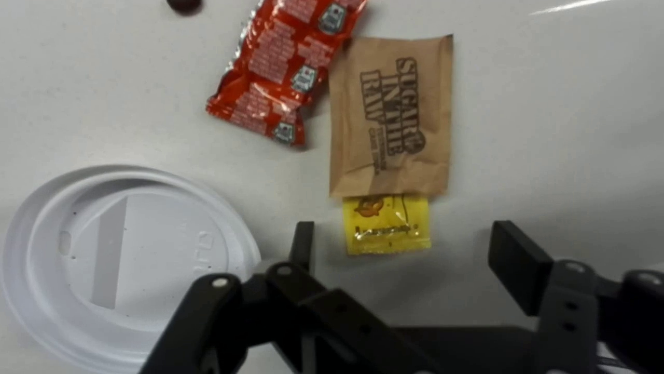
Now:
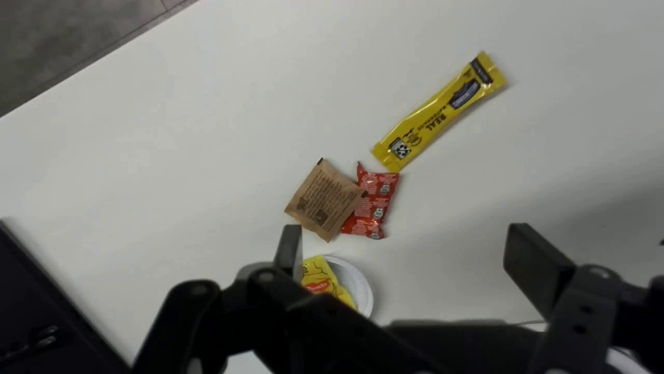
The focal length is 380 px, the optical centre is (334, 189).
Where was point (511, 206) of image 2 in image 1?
[551, 113]
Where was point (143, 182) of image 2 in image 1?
out of view
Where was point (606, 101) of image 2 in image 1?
out of view
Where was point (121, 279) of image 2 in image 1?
out of view
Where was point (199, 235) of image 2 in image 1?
out of view
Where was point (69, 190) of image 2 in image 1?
out of view
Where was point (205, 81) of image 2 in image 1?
out of view
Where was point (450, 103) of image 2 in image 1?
out of view
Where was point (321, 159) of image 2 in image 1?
out of view
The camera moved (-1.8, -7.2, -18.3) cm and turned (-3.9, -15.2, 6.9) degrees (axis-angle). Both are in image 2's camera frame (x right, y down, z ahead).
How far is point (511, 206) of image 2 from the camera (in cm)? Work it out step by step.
Same point in image 1: (551, 113)
Lens distortion: small
Corrected for the turn = (551, 113) rotated by (3.9, 15.2, -6.9) degrees = (703, 26)
Disparity in x = 703 - 511 = 192 px
Pixels from centre = 703 - 334 = 369 px
Depth = (focal length * move right - pixels from centre * move ahead) / disparity = (380 * (-1.8) - 369 * (-18.3)) / 192 = (-684 - (-6752.7)) / 192 = 6068.7 / 192 = 31.6 cm
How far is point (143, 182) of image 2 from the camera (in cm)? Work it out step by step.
Same point in image 1: out of view, so can't triangulate
Estimated depth ≈ 33.7 cm
